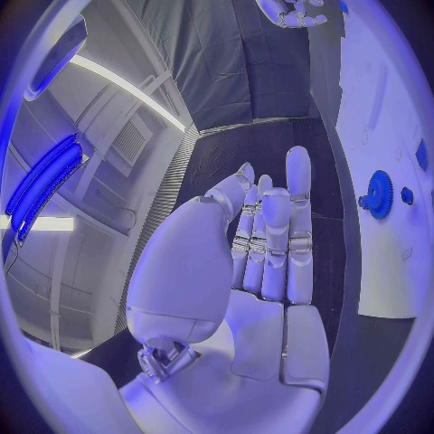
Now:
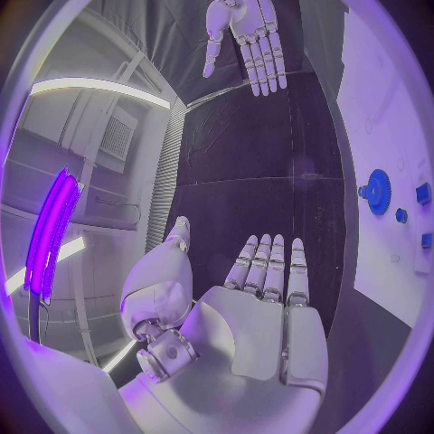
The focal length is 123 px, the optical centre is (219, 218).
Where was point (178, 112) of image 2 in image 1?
[190, 137]
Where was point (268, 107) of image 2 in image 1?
[273, 145]
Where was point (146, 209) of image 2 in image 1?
[143, 219]
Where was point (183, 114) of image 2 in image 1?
[195, 139]
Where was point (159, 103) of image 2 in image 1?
[175, 124]
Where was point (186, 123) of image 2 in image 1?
[196, 148]
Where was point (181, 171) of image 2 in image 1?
[183, 190]
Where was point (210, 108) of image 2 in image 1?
[220, 139]
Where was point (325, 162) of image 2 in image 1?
[324, 201]
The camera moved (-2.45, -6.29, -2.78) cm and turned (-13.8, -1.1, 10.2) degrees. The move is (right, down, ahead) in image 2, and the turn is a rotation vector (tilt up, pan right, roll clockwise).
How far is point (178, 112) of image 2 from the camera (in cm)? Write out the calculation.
Same point in image 1: (190, 137)
Lens distortion: too large to triangulate
Depth ≈ 135.8 cm
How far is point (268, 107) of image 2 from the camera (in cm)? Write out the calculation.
Same point in image 1: (273, 145)
Lens distortion: too large to triangulate
Depth ≈ 80.1 cm
